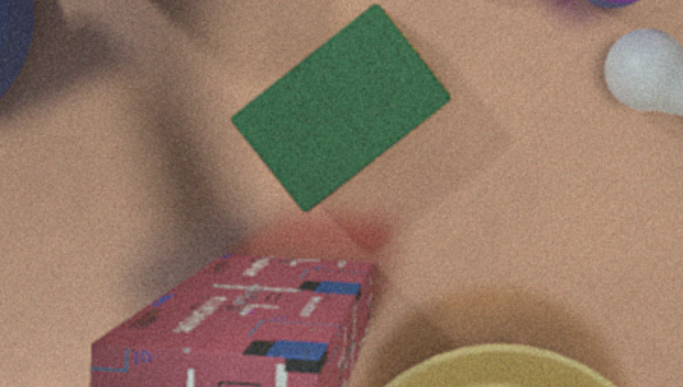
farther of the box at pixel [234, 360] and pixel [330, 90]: pixel [330, 90]
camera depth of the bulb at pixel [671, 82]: 0.426 m
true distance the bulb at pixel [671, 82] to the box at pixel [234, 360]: 0.248 m
